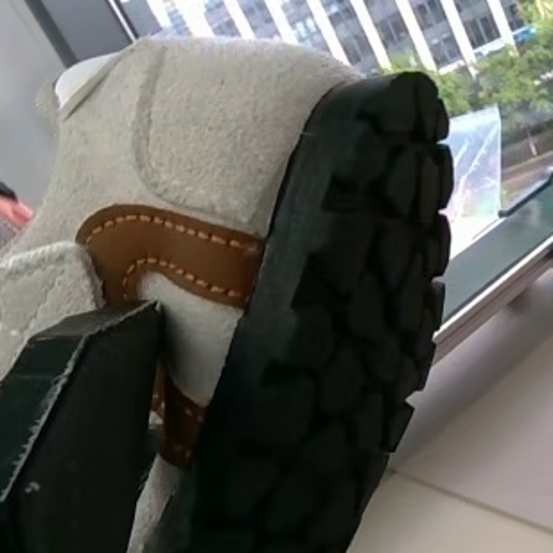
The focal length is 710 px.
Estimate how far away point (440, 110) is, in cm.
11.4
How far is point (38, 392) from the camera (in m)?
0.069
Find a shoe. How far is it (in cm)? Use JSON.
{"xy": [252, 187], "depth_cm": 10.4}
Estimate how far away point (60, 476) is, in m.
0.064
